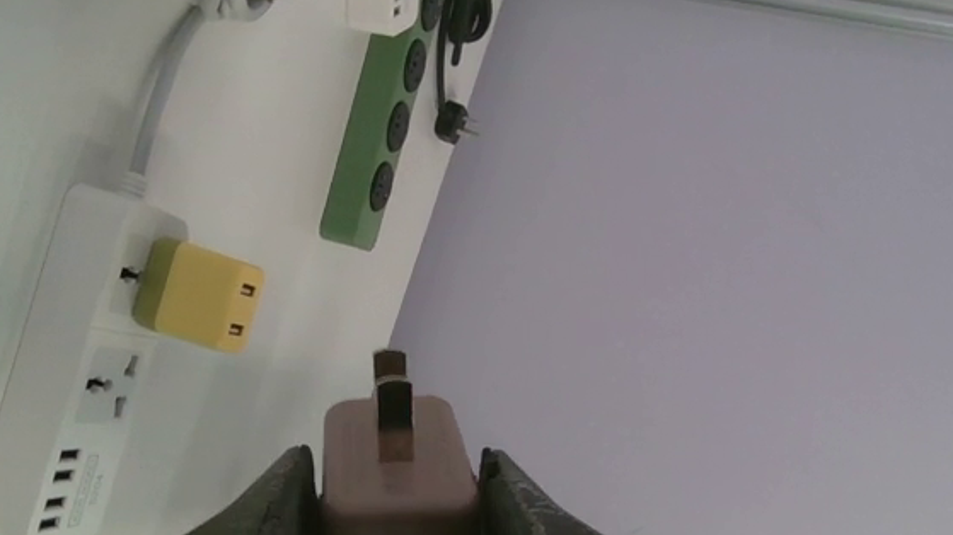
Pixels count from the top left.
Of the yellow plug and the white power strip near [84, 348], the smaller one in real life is the yellow plug.
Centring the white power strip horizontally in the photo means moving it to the right.
